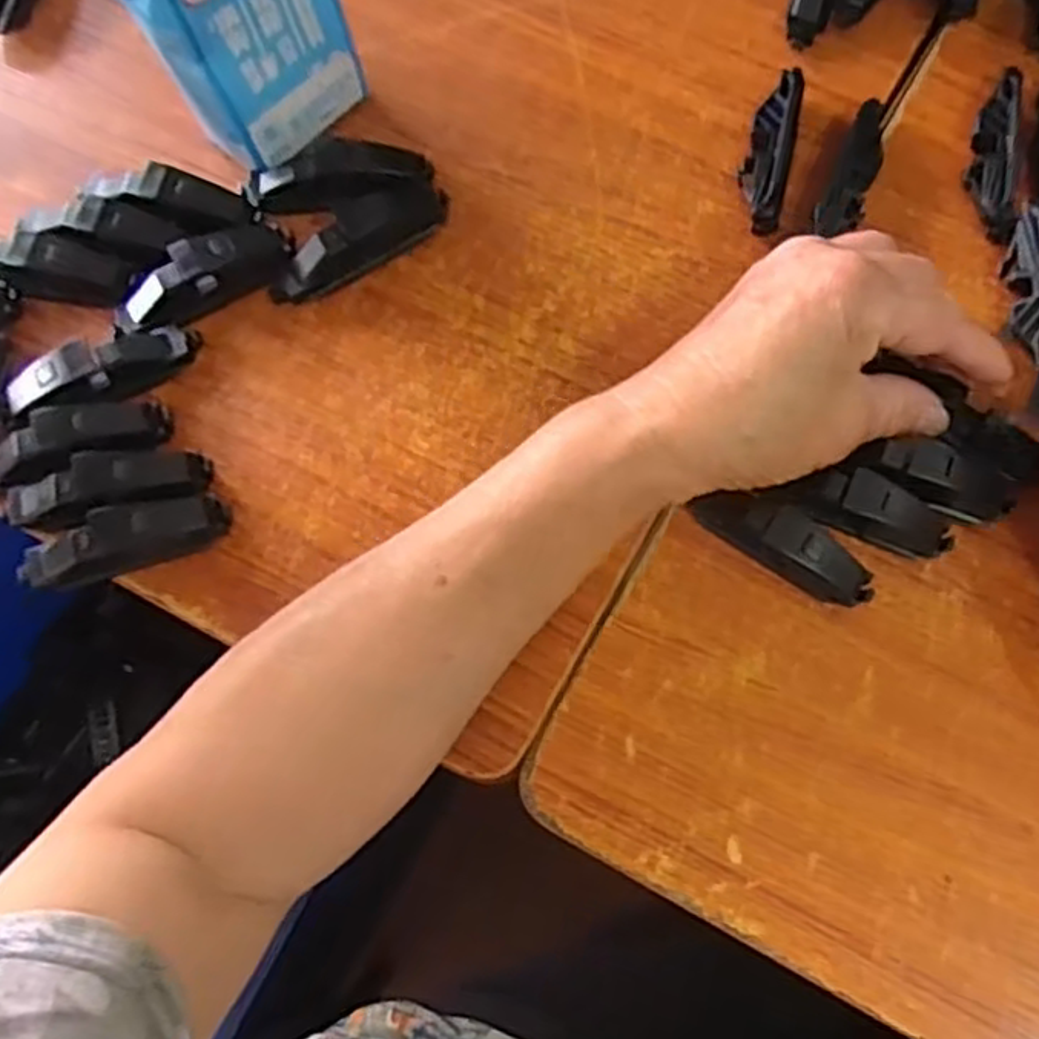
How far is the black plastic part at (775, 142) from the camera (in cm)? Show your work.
Edges: (792, 68), (756, 236)
Physical size ≈ 7.3 cm
Size in pixels = √((792 - 756)² + (236 - 68)²) = 172 px
Focal length ≈ 950 px
Depth = focal length × physical size / size in pixels = 950 × 7.3 / 172 = 40.3 cm
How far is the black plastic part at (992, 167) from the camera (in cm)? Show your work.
Edges: (1012, 67), (993, 244)
Physical size ≈ 7.5 cm
Size in pixels = √((1012 - 993)² + (244 - 67)²) = 178 px
Depth = focal length × physical size / size in pixels = 950 × 7.5 / 178 = 40.0 cm
